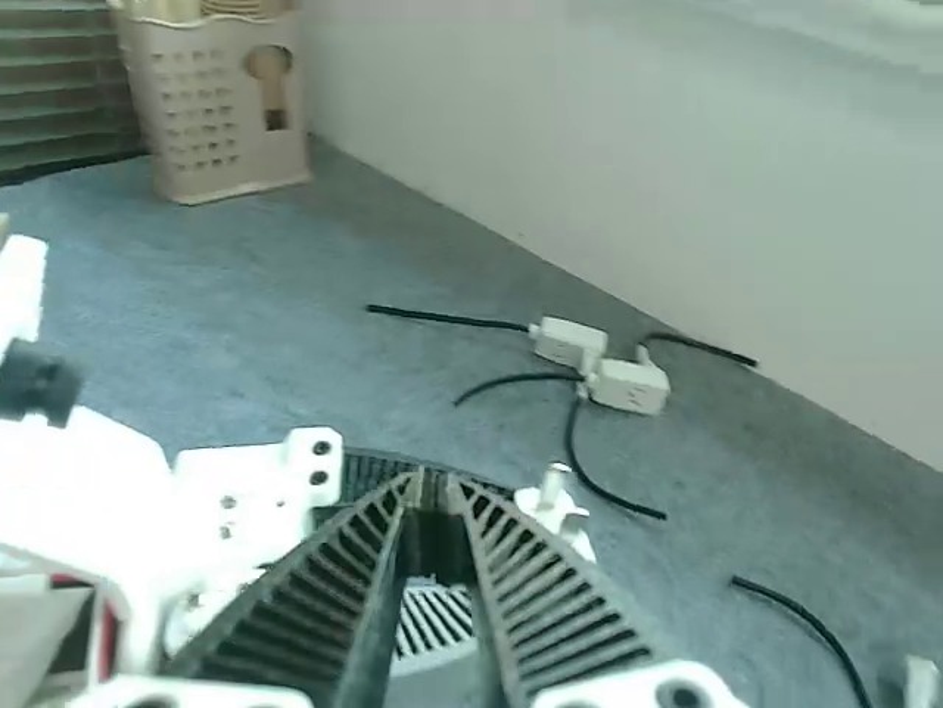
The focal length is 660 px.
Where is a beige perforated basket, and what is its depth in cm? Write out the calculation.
Location: (221, 103)
Edges: (134, 103), (303, 92)
Apparent size = sqrt((303 - 134)^2 + (103 - 92)^2) = 169 px
Actual size: about 16.1 cm
Distance from the camera = focal length * actual size / apparent size = 660 * 16.1 / 169 = 62.9 cm
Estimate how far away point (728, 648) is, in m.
0.37
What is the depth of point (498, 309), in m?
0.59
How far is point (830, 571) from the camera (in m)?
0.42
